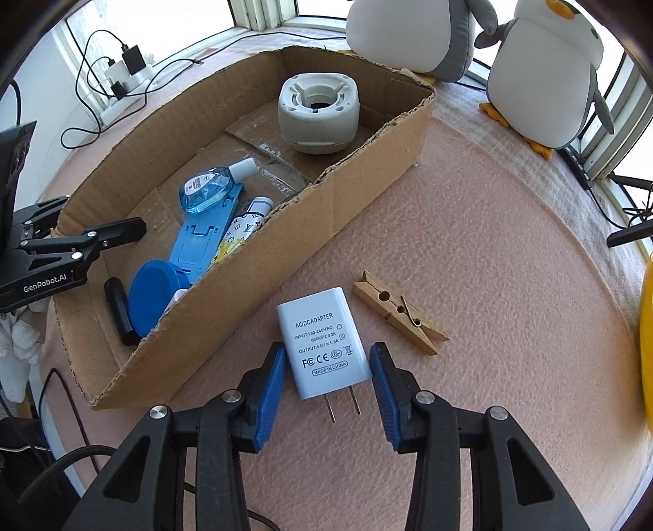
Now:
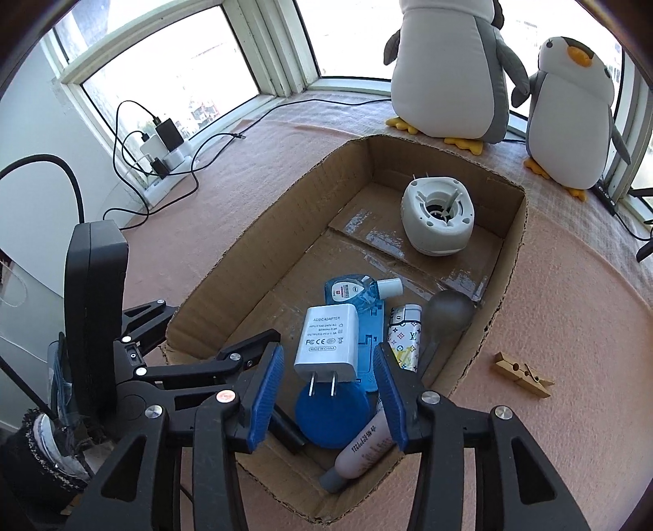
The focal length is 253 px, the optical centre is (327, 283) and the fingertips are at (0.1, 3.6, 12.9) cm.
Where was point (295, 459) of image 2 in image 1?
[123, 349]
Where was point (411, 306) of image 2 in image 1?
[261, 199]
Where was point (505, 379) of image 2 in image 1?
[371, 312]
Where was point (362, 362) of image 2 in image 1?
[194, 253]
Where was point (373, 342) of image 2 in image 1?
[212, 234]
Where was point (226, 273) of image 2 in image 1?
[114, 166]
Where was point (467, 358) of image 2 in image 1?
[275, 240]
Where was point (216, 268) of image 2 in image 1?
[105, 161]
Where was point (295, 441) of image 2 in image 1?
[124, 327]
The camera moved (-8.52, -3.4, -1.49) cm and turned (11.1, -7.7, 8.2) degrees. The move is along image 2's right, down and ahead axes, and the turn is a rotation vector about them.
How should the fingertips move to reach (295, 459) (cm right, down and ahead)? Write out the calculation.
Match in image 1: (123, 349)
Lens distortion: too large to triangulate
Depth ≈ 13.7 cm
Right of the camera ≈ -2.2 cm
Down from the camera ≈ 11.6 cm
Offset = (right, down, depth) - fingertips = (-2.2, 11.6, 13.7) - (0.1, 3.6, 12.9) = (-2.3, 8.0, 0.8) cm
Between the fingers? no
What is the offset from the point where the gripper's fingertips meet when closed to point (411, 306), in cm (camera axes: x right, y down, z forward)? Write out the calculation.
Match in image 1: (261, 199)
Lens distortion: small
Corrected for the turn = (261, 199) rotated by (-11.1, 7.7, -8.2) degrees = (291, 259)
Shift in x = 291 - 411 = -120 px
Pixels from centre = 291 - 327 = -36 px
Depth = (focal length * move right - pixels from centre * move ahead) / shift = (253 * (-8.52) - (-36) * (-1.49)) / (-120) = (-2155.56 - 53.64) / (-120) = -2209.2 / (-120) = 18.4 cm
Right of the camera ≈ 6.3 cm
Down from the camera ≈ 1.7 cm
Offset = (right, down, depth) - fingertips = (6.3, 1.7, 18.4) - (0.1, 3.6, 12.9) = (6.2, -1.9, 5.5) cm
Between the fingers? no
